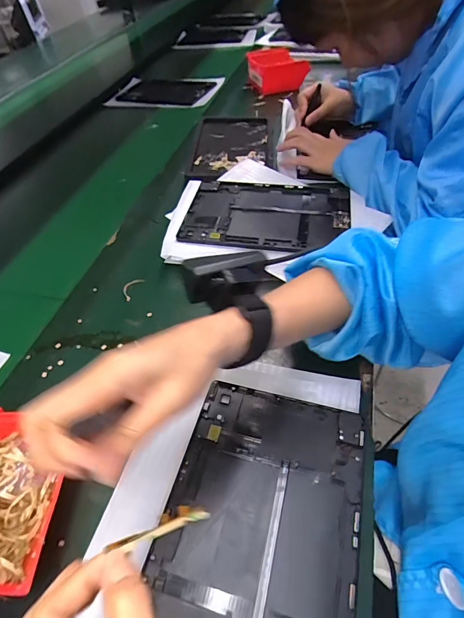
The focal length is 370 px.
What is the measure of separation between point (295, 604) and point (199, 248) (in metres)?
0.387

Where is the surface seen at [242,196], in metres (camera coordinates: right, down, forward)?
(0.016, -0.176, 0.581)

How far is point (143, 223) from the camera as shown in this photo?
23.57 inches

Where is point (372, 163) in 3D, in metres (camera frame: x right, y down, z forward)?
(0.224, -0.234, 0.595)

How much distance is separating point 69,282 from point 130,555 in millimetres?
807

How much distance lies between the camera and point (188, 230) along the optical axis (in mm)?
530

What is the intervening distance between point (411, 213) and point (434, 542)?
42.6cm

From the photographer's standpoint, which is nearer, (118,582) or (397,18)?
(118,582)

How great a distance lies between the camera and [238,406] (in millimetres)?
371

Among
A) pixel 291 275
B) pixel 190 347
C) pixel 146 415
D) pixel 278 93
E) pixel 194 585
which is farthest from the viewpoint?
pixel 278 93

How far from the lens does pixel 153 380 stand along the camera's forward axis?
0.695 feet

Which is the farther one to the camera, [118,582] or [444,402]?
[444,402]

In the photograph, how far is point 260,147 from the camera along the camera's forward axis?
0.719m

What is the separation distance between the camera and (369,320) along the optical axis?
32.3 centimetres

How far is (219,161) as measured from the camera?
684 mm

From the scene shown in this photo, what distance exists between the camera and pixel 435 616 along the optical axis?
0.220 m

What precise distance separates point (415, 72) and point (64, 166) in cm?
92.9

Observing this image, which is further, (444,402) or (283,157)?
(283,157)

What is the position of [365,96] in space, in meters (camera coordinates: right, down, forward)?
(0.278, -0.443, 0.775)

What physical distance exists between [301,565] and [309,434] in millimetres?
104

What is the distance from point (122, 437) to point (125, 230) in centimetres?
44.7

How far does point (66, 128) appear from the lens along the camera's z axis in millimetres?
1014

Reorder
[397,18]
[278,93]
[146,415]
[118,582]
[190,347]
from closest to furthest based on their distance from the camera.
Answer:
[118,582] → [146,415] → [190,347] → [397,18] → [278,93]
